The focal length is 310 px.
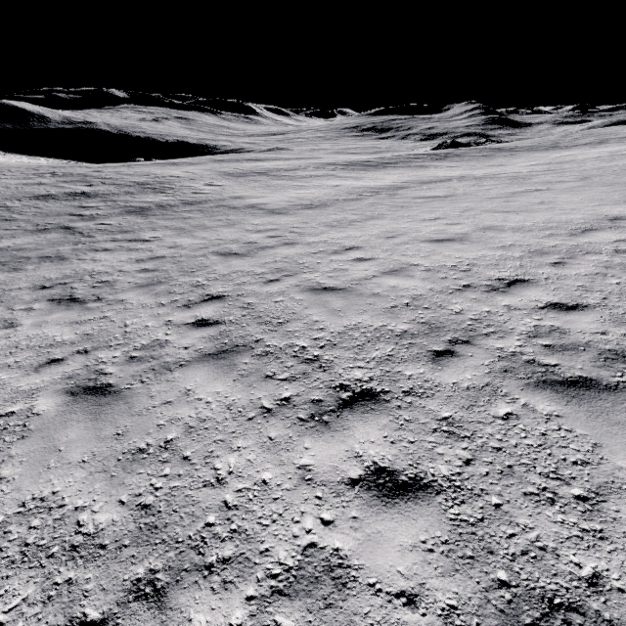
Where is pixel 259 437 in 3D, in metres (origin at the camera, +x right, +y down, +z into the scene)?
(-0.56, 1.30, 3.27)

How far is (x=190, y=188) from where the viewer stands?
21.6m

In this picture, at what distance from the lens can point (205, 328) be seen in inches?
215

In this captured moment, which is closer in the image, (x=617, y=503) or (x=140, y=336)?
(x=617, y=503)

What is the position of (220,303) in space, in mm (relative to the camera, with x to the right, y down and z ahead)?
(-1853, -186, 6273)

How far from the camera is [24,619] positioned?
2.13m

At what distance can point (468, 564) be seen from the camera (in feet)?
6.91

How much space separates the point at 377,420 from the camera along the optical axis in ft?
10.8

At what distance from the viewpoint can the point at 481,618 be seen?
1.87m

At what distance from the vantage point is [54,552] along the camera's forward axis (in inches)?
98.4

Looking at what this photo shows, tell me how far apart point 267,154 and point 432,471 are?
88.0 meters

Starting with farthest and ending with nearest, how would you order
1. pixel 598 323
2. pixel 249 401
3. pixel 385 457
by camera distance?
pixel 598 323 > pixel 249 401 > pixel 385 457

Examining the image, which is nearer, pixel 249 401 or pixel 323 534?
pixel 323 534

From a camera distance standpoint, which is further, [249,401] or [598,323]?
[598,323]

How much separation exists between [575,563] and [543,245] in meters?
7.09

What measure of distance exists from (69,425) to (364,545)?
352 centimetres

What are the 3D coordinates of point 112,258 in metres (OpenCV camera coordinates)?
(-6.13, -1.66, 9.59)

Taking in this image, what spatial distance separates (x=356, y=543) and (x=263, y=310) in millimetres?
4107

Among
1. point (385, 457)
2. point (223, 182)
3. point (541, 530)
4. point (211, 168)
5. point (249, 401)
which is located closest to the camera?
point (541, 530)

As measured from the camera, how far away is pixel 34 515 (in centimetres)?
277

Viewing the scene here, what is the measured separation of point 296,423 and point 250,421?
1.72 feet

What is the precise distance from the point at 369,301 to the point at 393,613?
4300 mm

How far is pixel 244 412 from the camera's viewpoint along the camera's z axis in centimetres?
361
